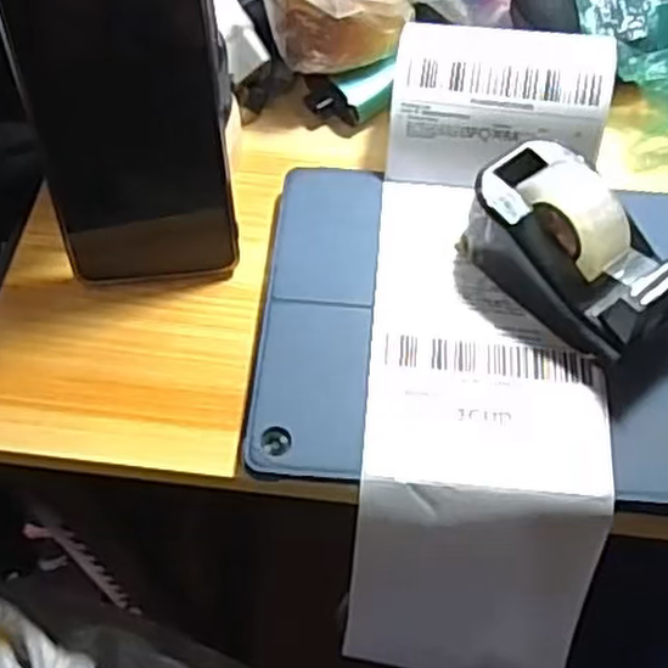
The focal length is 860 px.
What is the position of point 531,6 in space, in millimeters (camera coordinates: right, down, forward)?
(109, -181, 461)

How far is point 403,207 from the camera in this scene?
420 millimetres

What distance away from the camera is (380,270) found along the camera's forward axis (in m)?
0.400

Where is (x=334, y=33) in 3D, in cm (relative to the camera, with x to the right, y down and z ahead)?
(0.0, -15.3, 42.7)

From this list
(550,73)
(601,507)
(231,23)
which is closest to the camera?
(601,507)

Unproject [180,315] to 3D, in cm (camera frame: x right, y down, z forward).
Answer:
(-7.2, -0.9, 40.9)

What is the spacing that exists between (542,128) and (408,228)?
79mm

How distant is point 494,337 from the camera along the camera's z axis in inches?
15.11

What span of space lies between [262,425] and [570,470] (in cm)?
12.8

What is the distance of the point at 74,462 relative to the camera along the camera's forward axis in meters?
0.373

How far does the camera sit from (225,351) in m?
0.402

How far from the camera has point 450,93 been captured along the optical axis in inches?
15.89

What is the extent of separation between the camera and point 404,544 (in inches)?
14.24

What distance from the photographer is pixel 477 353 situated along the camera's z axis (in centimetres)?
38.0

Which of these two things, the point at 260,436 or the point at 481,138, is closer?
the point at 260,436

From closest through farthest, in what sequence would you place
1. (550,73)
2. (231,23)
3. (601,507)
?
1. (601,507)
2. (550,73)
3. (231,23)

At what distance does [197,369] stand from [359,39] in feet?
0.618

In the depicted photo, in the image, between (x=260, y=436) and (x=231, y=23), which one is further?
(x=231, y=23)

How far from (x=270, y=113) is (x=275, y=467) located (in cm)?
20.4

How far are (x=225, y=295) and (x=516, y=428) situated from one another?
0.491ft

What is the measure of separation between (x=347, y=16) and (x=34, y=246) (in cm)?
19.2

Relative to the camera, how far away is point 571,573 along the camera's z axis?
36.9cm

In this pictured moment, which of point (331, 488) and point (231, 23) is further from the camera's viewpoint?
point (231, 23)
